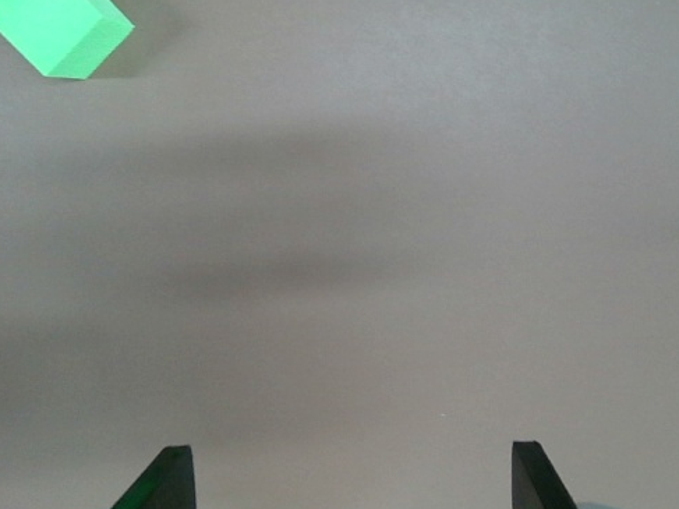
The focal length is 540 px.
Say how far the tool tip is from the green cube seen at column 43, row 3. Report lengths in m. It's 0.377 m.
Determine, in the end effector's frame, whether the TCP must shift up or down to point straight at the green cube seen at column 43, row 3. Go up.
